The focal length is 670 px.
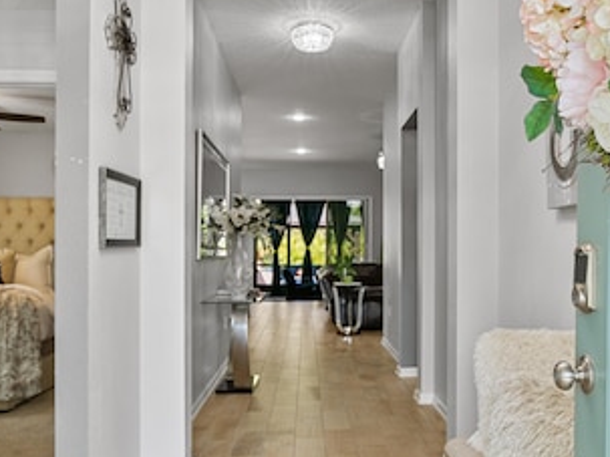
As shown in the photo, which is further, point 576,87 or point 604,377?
point 604,377

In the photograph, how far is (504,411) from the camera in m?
1.80

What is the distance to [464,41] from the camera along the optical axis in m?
3.16

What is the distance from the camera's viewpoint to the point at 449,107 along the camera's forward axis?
3.33 m

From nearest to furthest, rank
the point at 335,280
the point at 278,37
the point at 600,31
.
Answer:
the point at 600,31 < the point at 278,37 < the point at 335,280

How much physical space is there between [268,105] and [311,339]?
278 centimetres

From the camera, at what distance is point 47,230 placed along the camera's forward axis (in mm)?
6965

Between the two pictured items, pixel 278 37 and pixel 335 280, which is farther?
pixel 335 280

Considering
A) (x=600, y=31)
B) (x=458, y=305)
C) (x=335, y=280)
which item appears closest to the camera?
(x=600, y=31)

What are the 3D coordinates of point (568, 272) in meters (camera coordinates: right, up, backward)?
(0.89, -0.15, -2.20)

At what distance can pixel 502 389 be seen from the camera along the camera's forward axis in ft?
6.05

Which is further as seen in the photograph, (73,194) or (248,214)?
(248,214)

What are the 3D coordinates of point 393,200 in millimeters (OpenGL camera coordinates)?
(917, 287, -6847)

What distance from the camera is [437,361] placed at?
4.55m

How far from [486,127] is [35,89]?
2.46 metres

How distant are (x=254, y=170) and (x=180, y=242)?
993cm

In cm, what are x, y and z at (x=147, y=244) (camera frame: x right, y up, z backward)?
(-70, -7, -313)

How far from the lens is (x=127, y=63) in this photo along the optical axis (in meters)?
2.89

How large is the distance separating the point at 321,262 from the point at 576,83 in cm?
1332

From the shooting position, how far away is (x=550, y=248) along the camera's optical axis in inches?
94.7

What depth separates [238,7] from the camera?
4818mm

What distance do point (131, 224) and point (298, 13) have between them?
102 inches

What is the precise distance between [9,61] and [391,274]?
4140 mm
